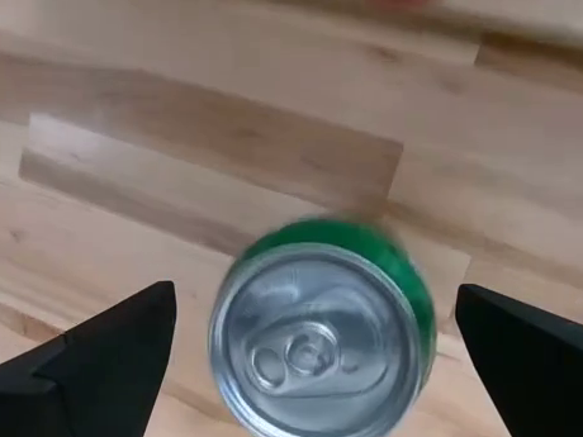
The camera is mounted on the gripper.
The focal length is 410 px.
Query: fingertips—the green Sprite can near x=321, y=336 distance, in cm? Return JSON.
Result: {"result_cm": 1.0}
